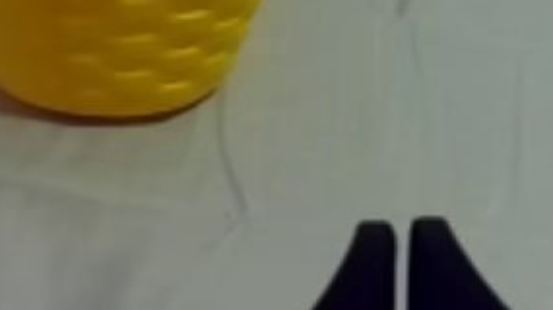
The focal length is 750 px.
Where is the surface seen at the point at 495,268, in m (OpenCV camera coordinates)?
(0.106, 0.057, 0.354)

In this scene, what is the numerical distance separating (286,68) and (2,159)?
17.4cm

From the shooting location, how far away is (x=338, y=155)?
0.398 m

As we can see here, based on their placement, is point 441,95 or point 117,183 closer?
point 117,183

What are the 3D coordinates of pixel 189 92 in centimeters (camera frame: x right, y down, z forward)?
(-4.5, -3.2, 38.7)

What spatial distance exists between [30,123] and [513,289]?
0.859 feet

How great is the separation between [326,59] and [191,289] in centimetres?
18.4

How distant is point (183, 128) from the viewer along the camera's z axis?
1.312 feet

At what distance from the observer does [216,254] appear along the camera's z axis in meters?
0.345

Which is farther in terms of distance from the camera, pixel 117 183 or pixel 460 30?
pixel 460 30

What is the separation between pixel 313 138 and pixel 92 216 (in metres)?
0.127

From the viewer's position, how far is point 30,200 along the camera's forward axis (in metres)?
0.352

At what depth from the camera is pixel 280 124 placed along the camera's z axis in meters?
0.411

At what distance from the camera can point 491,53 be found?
47.6cm

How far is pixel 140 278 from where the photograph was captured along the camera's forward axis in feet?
1.086

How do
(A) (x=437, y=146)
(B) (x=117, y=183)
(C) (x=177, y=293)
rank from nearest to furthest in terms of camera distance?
(C) (x=177, y=293)
(B) (x=117, y=183)
(A) (x=437, y=146)

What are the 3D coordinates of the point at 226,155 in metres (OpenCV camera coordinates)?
(-0.026, 0.001, 0.389)

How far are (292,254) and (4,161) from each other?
0.502 feet

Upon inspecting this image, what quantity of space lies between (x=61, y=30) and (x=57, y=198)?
0.081 meters

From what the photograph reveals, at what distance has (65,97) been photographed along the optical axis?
0.373 metres

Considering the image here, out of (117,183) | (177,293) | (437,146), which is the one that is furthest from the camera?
(437,146)

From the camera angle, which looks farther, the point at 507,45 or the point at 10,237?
the point at 507,45

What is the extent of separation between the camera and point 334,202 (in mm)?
375
